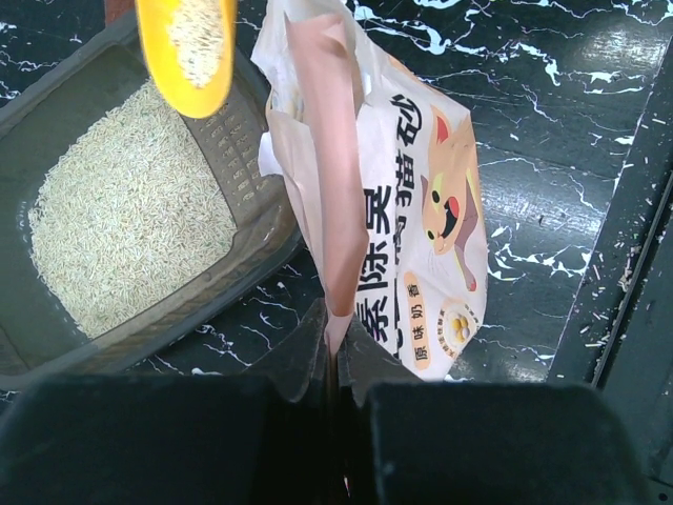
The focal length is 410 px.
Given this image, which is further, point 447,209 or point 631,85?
point 631,85

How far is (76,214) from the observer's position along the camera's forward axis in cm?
44.1

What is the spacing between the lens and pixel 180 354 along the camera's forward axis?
440 millimetres

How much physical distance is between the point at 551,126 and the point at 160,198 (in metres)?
0.365

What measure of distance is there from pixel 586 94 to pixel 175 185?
14.86 inches

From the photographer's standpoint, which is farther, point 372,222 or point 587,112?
point 587,112

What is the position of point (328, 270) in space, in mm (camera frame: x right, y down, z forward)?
(-2, 4, 105)

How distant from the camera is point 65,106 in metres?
0.387

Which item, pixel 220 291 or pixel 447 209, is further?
pixel 220 291

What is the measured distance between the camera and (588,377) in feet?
1.164

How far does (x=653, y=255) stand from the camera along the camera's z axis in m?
0.335

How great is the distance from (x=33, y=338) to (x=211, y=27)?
36.8 cm

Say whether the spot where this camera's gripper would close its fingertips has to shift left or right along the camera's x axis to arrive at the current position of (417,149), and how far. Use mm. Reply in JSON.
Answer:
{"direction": "right", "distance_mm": 45}

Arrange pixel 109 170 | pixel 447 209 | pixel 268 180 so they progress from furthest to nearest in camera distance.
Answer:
1. pixel 109 170
2. pixel 268 180
3. pixel 447 209

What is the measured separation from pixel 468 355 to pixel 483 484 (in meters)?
0.367

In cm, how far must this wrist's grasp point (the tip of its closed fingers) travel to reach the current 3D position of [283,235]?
17.6

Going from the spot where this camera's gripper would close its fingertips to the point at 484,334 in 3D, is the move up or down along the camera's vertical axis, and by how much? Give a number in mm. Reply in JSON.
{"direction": "down", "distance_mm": 51}

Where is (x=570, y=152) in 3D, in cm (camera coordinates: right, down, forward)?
(19.8, -8.9, 34.6)

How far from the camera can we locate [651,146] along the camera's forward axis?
346 mm

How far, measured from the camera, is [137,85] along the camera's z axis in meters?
0.413

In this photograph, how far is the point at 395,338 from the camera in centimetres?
20.8

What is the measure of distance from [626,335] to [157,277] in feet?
1.429

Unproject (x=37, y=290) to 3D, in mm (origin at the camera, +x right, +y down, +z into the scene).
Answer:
(-332, 38, 448)

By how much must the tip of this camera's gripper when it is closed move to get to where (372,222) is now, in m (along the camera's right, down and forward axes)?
(0.018, -0.035, 0.038)

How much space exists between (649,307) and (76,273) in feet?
1.815

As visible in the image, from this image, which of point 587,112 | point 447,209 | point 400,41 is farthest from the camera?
point 400,41

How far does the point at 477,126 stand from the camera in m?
0.362
